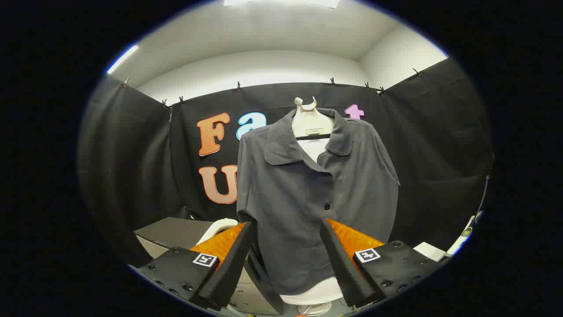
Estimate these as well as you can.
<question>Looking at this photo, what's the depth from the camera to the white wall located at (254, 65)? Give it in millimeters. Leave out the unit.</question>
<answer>1159</answer>
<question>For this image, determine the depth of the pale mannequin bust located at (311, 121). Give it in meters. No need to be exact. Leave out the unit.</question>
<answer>0.38</answer>
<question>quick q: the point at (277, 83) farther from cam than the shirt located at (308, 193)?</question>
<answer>Yes.</answer>
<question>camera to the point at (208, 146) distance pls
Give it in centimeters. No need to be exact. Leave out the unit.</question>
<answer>96</answer>
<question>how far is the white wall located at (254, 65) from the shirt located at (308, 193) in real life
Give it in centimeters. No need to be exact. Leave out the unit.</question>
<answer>157</answer>
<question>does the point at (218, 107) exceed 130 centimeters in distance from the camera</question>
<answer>No.</answer>
